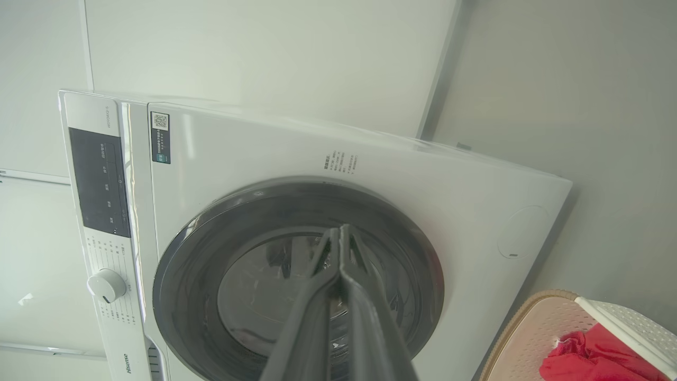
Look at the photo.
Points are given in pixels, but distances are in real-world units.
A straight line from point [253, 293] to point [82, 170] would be 317 mm long.
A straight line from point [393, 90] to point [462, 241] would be 675 mm long.
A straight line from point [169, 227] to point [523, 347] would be 594 mm long.
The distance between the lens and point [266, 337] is 490 mm.
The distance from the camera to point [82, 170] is 372 mm.
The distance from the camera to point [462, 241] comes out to 457 mm.
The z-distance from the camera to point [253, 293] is 463 mm.
